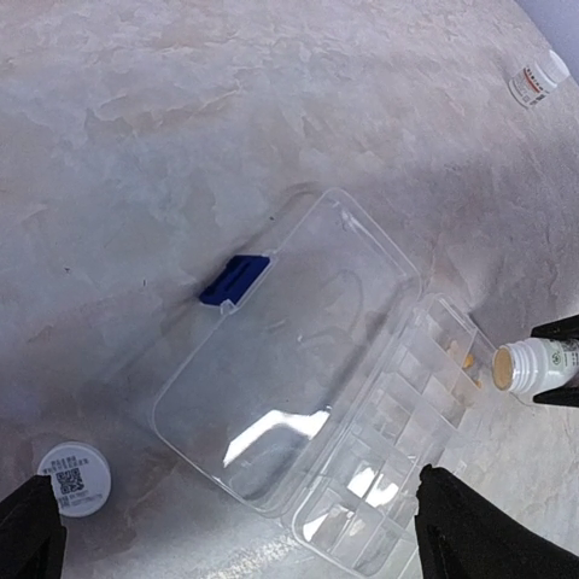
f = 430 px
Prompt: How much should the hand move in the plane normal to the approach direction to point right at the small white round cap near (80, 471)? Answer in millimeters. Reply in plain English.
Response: Aligning the claw with the small white round cap near (80, 471) in the gripper's own frame takes 52 mm left and 23 mm down.

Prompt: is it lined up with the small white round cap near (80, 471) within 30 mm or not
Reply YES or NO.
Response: NO.

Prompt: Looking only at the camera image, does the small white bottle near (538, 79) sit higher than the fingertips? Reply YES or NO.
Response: YES.

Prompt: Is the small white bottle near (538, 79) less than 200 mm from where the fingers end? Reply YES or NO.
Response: NO.

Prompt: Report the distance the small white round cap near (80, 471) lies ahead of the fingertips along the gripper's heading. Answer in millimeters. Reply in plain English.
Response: The fingertips would draw level with the small white round cap near (80, 471) after a forward move of 26 mm.

